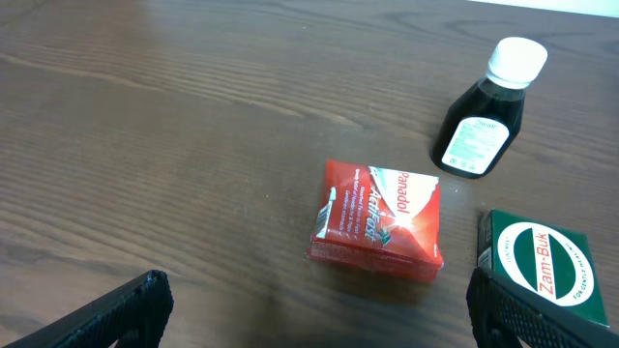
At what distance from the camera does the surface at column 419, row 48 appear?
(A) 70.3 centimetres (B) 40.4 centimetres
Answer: B
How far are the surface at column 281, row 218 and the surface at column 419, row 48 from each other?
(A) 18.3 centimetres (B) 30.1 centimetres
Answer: B
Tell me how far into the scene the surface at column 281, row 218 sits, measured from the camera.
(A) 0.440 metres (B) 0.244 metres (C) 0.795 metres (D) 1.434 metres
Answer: B
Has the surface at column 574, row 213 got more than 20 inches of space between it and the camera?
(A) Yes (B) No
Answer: B
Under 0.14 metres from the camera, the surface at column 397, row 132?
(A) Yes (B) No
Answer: B
